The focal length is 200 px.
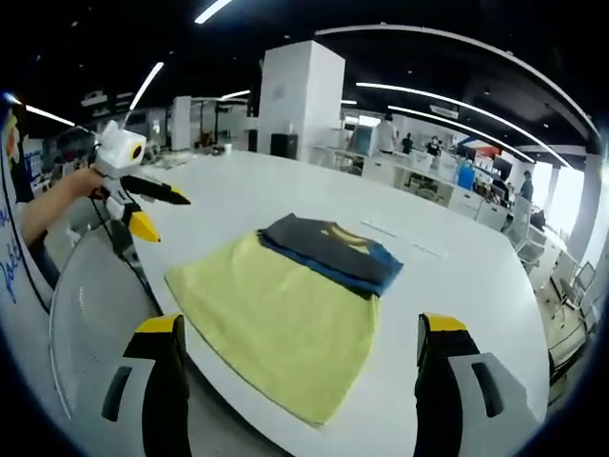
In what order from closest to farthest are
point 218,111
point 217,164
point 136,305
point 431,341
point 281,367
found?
point 431,341 → point 281,367 → point 136,305 → point 217,164 → point 218,111

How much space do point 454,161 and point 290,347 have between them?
2.54 metres

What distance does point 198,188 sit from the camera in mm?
785

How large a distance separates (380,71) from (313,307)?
4907mm

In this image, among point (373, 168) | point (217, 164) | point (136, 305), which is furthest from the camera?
point (373, 168)

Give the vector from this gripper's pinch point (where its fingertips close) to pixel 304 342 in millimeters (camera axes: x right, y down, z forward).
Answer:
(-7, 104, 127)

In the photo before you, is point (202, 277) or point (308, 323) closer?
point (308, 323)

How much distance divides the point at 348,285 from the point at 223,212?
1.412ft

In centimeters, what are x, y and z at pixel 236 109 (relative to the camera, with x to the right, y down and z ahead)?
(-214.0, -402.0, 561.1)

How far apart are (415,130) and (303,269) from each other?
22.035 feet

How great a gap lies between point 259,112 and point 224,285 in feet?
11.71

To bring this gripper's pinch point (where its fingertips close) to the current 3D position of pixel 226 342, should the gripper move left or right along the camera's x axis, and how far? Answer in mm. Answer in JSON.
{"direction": "left", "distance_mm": 115}

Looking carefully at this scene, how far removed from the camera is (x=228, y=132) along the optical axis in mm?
5967

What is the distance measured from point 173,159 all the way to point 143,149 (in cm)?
118.8

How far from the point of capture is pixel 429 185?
395.4 cm

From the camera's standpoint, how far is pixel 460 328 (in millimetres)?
71

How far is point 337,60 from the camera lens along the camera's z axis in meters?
2.54

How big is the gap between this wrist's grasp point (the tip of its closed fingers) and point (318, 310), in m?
0.20

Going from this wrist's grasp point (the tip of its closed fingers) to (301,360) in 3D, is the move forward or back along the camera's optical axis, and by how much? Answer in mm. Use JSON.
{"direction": "forward", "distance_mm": 100}

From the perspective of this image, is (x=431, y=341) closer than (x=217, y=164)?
Yes

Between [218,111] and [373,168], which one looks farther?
[218,111]

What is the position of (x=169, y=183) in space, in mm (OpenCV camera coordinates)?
(-656, -233, 840)

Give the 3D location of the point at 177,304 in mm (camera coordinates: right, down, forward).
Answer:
(-209, 126, 279)

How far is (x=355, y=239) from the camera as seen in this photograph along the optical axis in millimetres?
517

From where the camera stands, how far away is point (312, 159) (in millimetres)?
3117

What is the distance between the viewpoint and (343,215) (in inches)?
25.54

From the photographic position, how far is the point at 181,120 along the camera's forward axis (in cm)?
493.9
